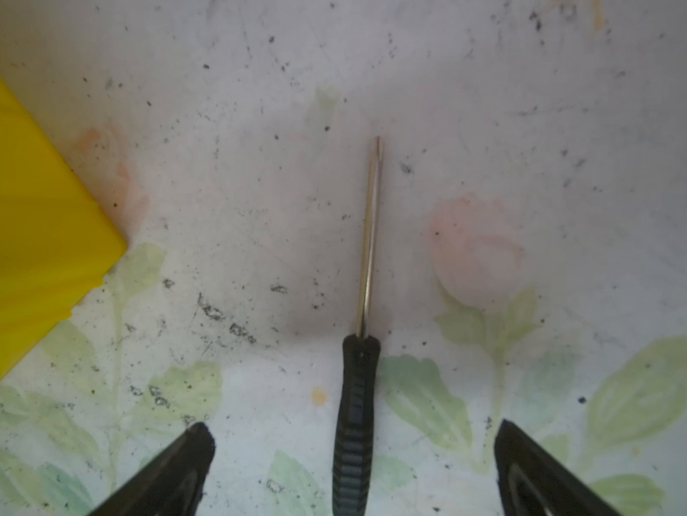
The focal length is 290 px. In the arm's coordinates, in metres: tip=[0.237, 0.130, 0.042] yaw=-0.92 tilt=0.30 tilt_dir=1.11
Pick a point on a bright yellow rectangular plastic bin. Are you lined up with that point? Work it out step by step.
Bright yellow rectangular plastic bin: pixel (34, 242)
Going straight down, the gripper lands at: (357, 392)
Gap right in the picture ~ -0.099 m
Gap up in the picture ~ 0.058 m
Picture right, in the arm's axes = (cos(yaw), sin(yaw)) = (cos(-0.92), sin(-0.92)) = (0.606, -0.796)
Picture up, in the arm's axes = (-sin(yaw), cos(yaw)) = (0.796, 0.606)
Move = gap right * picture right + gap up * picture up = -0.099 * (0.606, -0.796) + 0.058 * (0.796, 0.606) = (-0.014, 0.114) m
Goal = tip + move = (0.237, 0.130) + (-0.014, 0.114) = (0.223, 0.244) m
Length of the move = sqrt((-0.014)**2 + 0.114**2) = 0.115 m
Lined up (within 0.02 m)? 0.115 >= 0.02, so no
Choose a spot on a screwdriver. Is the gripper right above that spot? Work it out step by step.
Screwdriver: pixel (361, 346)
Going straight down, the gripper lands at: (357, 392)
Gap right in the picture ~ 0.001 m
Gap up in the picture ~ 0.017 m
Picture right, in the arm's axes = (cos(yaw), sin(yaw)) = (cos(-0.92), sin(-0.92)) = (0.606, -0.796)
Picture up, in the arm's axes = (-sin(yaw), cos(yaw)) = (0.796, 0.606)
Move = gap right * picture right + gap up * picture up = 0.001 * (0.606, -0.796) + 0.017 * (0.796, 0.606) = (0.014, 0.010) m
Goal = tip + move = (0.237, 0.130) + (0.014, 0.010) = (0.251, 0.140) m
Length of the move = sqrt(0.014**2 + 0.010**2) = 0.017 m
Lined up (within 0.02 m)? 0.017 < 0.02, so yes
